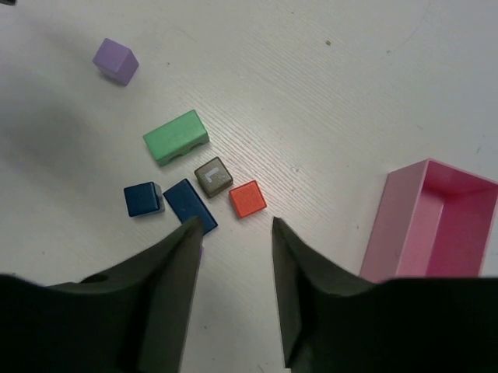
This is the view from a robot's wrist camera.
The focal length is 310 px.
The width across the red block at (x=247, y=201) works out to 3.1 cm.
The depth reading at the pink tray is 33.6 cm.
